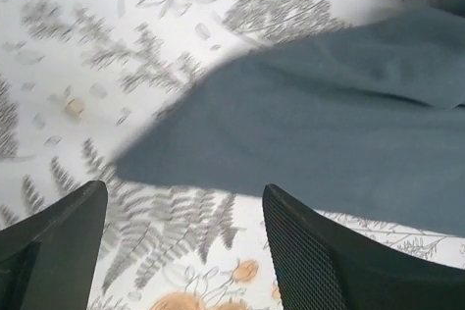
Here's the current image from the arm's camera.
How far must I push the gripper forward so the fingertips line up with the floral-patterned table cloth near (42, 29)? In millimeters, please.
75
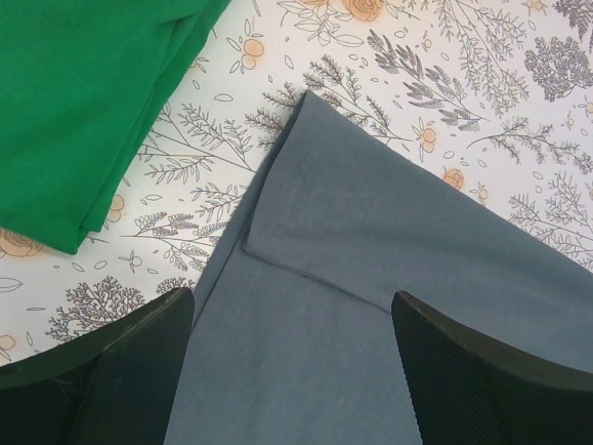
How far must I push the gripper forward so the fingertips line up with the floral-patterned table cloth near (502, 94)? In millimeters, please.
212
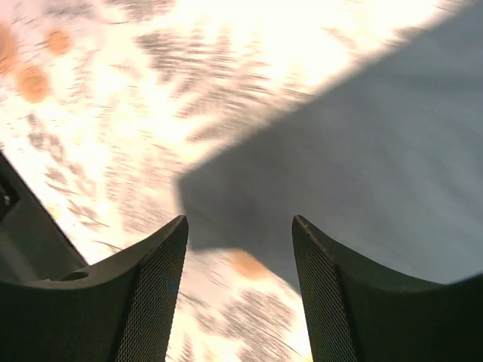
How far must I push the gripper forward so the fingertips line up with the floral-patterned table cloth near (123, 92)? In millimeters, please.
108
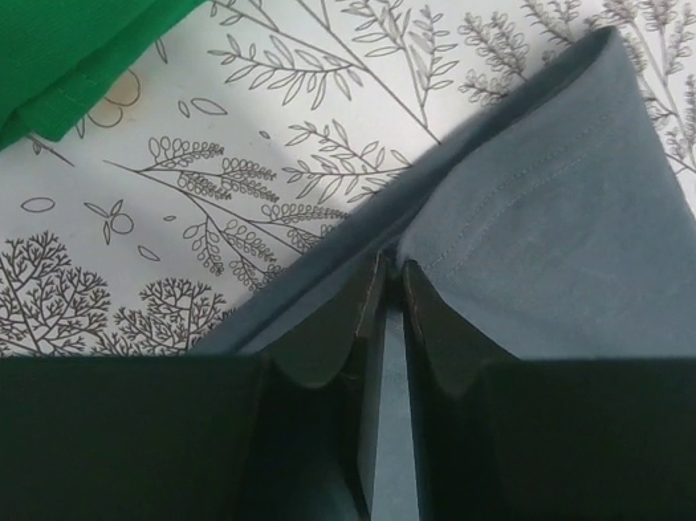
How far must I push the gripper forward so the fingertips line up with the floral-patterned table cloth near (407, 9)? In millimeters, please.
54
